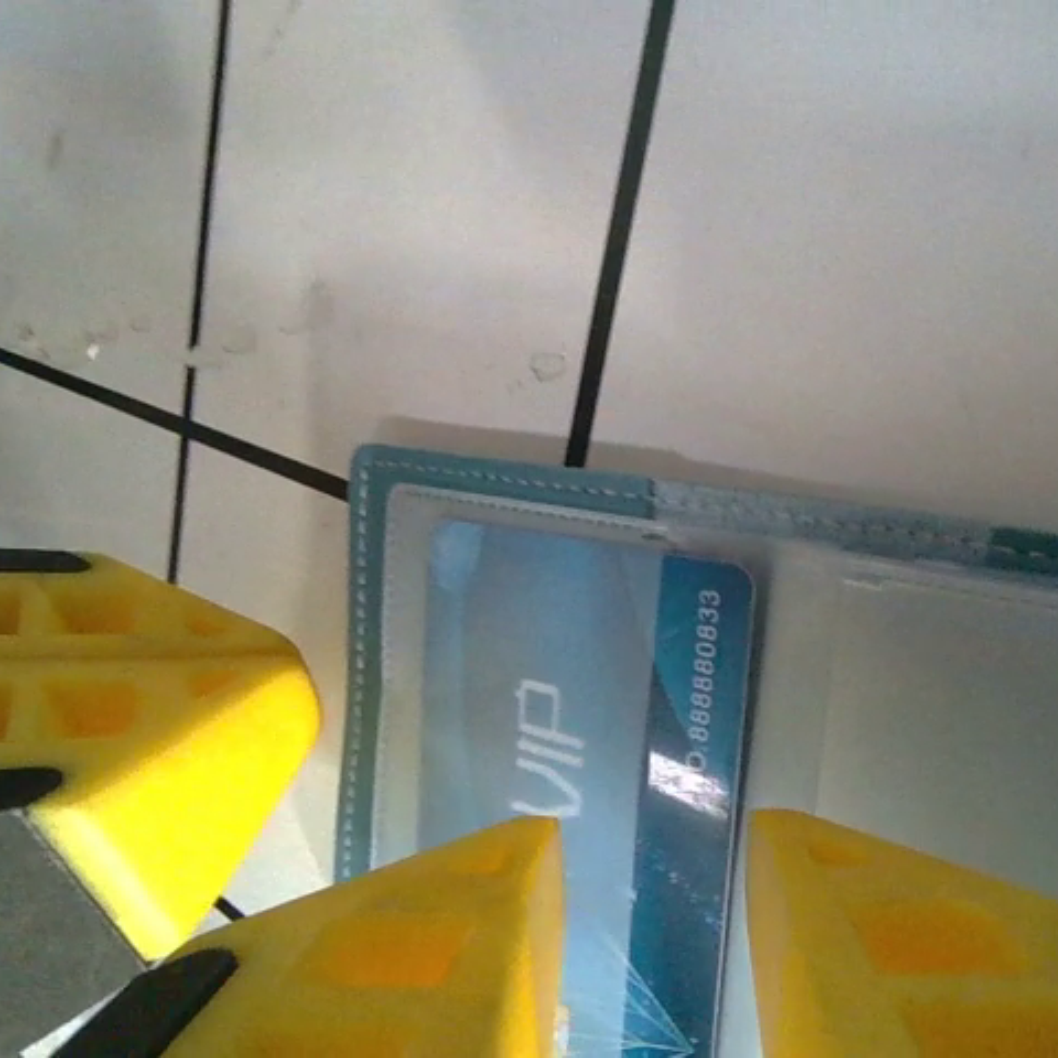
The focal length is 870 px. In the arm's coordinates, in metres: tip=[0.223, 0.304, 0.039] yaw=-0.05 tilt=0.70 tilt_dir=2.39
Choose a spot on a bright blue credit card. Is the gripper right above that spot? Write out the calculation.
Bright blue credit card: at (699, 728)
Spot straight below the gripper: (741, 800)
Error right in the picture ≈ -0.006 m
Error up in the picture ≈ 0.009 m
Picture right, in the arm's axes = (cos(yaw), sin(yaw)) = (cos(-0.05), sin(-0.05)) = (0.999, -0.050)
Picture up, in the arm's axes = (-sin(yaw), cos(yaw)) = (0.050, 0.999)
Move = error right · picture right + error up · picture up = -0.006 · (0.999, -0.050) + 0.009 · (0.050, 0.999) = (-0.006, 0.009) m
Target = tip + move = (0.223, 0.304) + (-0.006, 0.009) = (0.217, 0.313) m
Length of the move = √((-0.006)² + 0.009²) = 0.011 m
Lined up (within 0.02 m)? 0.011 < 0.02, so yes
